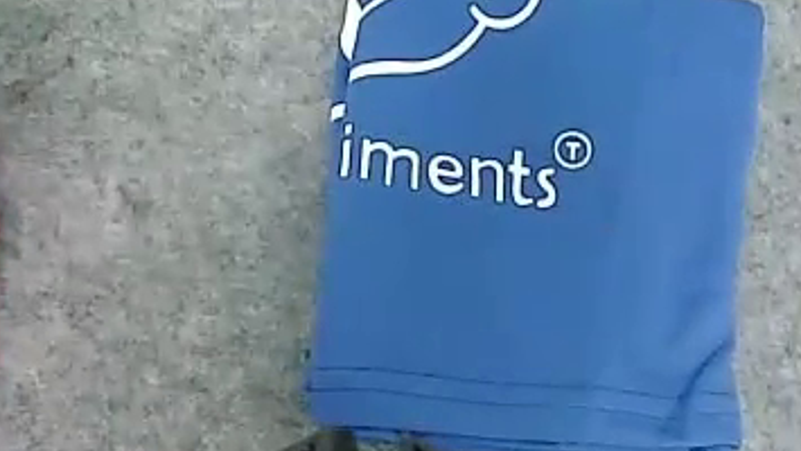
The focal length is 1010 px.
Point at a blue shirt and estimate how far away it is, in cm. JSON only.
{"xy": [544, 127], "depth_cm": 33.2}
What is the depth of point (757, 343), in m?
0.361
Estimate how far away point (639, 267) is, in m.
0.330
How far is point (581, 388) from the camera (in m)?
0.317
